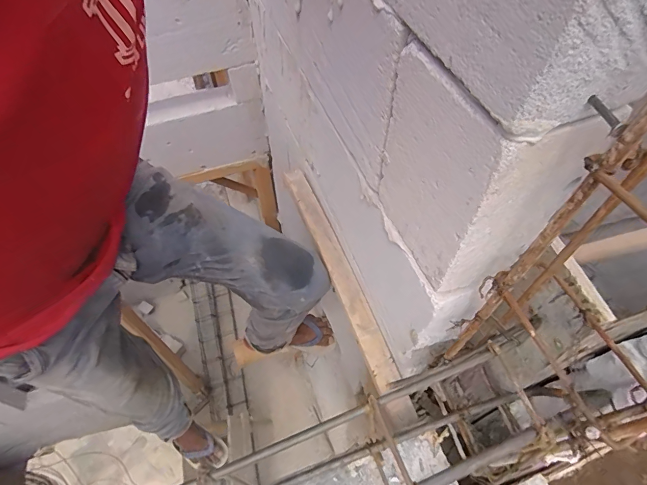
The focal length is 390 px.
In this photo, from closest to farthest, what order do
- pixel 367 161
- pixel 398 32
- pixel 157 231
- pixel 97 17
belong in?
pixel 97 17 < pixel 398 32 < pixel 367 161 < pixel 157 231

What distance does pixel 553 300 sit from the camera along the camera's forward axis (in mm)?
392

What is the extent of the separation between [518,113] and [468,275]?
7.70 inches

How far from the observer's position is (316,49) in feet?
1.783

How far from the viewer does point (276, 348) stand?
1019 mm

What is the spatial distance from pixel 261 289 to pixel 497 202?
0.444 m

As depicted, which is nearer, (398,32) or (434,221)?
(398,32)

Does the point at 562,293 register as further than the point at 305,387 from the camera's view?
No

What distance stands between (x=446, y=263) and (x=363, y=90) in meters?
0.212

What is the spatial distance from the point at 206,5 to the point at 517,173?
846 mm

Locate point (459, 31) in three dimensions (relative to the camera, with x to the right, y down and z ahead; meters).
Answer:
(0.087, -0.135, 0.247)

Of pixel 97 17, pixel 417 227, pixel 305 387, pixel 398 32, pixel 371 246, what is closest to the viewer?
pixel 97 17

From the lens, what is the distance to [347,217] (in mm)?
628

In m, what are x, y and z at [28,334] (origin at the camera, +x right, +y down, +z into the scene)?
(-0.371, 0.115, 0.487)

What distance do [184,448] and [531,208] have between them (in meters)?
1.260

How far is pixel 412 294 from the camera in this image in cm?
44.3

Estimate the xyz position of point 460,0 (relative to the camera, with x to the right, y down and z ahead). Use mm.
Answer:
(84, -149, 239)

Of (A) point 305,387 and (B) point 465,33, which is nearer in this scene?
(B) point 465,33

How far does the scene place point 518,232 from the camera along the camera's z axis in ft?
1.138

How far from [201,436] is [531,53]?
1.323 m

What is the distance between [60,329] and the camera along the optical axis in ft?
1.767

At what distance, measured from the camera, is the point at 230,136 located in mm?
1146

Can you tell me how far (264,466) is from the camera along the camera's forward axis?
3.781ft
